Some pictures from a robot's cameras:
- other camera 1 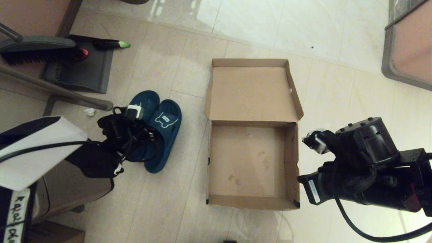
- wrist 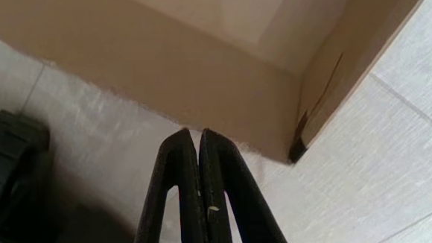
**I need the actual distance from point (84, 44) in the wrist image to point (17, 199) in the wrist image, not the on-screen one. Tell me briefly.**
7.3 inches or so.

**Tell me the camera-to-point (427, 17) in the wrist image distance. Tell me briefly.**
Looks like 15.5 inches.

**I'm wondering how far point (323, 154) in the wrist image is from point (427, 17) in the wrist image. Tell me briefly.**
6.0 inches

